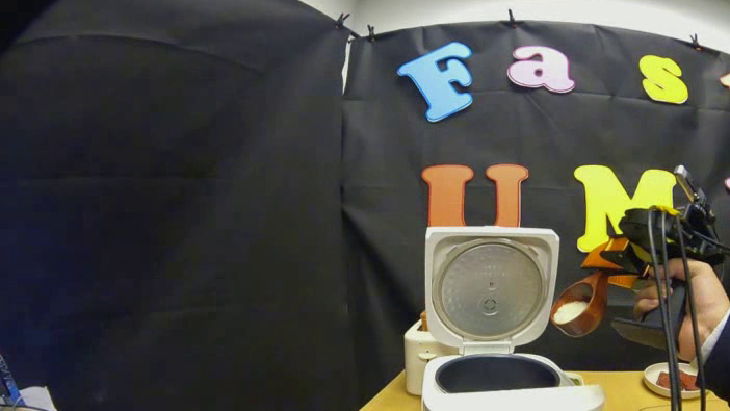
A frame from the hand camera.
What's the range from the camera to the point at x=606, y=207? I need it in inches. 29
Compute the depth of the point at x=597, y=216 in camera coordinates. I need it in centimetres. 75
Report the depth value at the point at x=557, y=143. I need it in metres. 0.84
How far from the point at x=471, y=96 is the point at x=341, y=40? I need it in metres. 0.54
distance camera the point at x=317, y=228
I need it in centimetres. 92
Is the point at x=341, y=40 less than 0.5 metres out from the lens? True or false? false
